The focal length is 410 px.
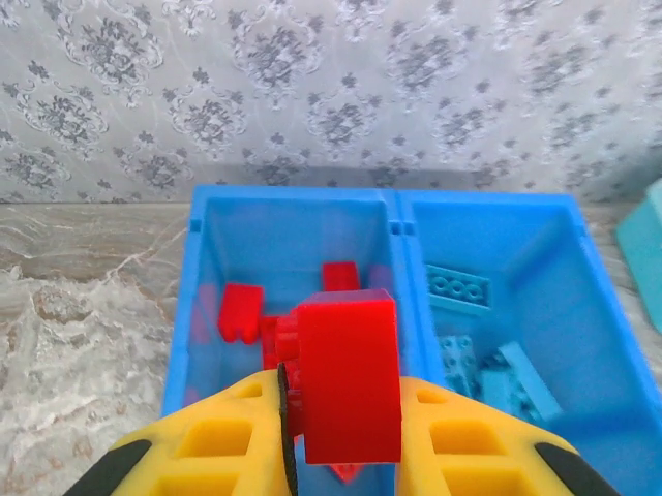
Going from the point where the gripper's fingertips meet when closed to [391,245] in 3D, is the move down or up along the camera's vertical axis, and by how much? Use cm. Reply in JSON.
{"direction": "up", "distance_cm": 3.7}

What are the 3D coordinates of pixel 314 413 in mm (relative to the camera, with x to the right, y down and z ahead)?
(-4, 30, 72)

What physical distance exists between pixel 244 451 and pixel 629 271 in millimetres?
504

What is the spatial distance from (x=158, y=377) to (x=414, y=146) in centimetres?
31.2

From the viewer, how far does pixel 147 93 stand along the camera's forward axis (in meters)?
0.321

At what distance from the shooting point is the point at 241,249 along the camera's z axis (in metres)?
0.348

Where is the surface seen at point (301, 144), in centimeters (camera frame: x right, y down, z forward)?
(-3.3, -9.9, 38.4)

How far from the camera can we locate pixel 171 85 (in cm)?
31.7

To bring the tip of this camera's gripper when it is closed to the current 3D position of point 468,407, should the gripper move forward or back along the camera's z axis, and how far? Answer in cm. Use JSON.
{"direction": "back", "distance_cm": 2.0}

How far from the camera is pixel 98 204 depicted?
0.424m

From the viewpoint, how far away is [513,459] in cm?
5.7

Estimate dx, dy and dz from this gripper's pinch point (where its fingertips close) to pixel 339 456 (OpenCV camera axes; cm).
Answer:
(-0.1, 0.2, -2.0)

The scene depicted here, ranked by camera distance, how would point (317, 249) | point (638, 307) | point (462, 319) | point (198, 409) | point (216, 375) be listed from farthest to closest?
point (638, 307), point (462, 319), point (317, 249), point (216, 375), point (198, 409)

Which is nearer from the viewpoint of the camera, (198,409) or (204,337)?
(198,409)

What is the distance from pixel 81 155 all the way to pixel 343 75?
9.89 inches

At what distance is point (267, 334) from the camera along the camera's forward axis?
12.96 inches

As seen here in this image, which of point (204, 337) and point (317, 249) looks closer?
point (204, 337)

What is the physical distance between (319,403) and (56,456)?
32.7 centimetres

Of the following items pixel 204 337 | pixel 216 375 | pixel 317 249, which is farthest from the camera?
pixel 317 249

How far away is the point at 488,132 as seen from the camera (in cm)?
39.2

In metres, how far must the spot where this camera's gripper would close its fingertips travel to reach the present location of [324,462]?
0.021

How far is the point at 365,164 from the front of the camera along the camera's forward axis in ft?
1.367

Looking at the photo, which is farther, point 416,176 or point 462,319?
point 416,176

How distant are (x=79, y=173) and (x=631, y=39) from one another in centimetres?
49.7

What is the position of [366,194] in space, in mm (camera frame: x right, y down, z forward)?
(23, -41, 310)

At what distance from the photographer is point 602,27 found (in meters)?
0.307

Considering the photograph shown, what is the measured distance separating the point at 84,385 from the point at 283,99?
0.284 m
